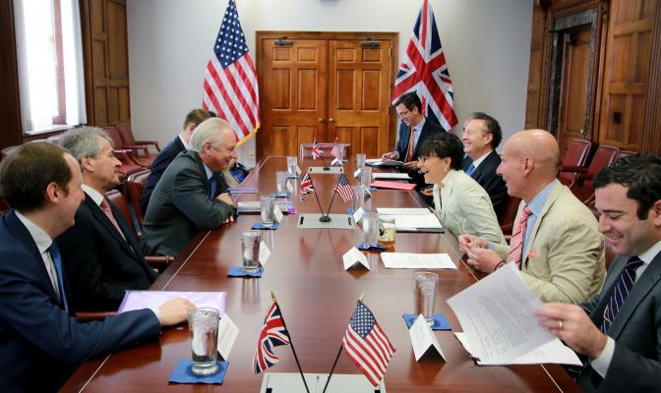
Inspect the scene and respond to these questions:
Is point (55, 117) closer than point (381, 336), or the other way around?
point (381, 336)

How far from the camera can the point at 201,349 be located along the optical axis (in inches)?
55.1

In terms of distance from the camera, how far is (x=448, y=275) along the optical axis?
7.11ft

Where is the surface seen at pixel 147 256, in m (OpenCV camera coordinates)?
(-0.85, 0.28, 2.84)

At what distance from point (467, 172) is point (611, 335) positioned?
8.60 feet

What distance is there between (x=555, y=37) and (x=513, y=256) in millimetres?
5737

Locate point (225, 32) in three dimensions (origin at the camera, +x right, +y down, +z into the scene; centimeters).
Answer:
(-135, -210, 790)

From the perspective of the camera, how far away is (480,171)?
384 centimetres

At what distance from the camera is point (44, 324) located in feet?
4.86

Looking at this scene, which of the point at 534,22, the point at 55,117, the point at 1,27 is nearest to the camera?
the point at 1,27

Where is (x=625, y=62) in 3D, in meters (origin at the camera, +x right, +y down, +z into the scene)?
(2.73, -1.24, 5.70)

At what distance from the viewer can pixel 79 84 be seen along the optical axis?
6.96 metres

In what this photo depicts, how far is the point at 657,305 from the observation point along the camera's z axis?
1475 millimetres

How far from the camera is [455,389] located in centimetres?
134

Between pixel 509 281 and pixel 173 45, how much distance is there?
758 centimetres

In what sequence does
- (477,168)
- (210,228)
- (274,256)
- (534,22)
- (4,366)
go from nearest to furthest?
(4,366), (274,256), (210,228), (477,168), (534,22)

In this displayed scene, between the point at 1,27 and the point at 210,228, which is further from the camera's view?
the point at 1,27

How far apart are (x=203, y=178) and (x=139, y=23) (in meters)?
5.80

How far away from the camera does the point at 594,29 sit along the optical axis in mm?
6176

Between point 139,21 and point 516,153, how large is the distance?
276 inches

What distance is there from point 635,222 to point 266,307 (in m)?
1.05

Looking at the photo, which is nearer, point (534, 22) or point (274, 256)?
point (274, 256)

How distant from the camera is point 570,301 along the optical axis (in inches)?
77.8
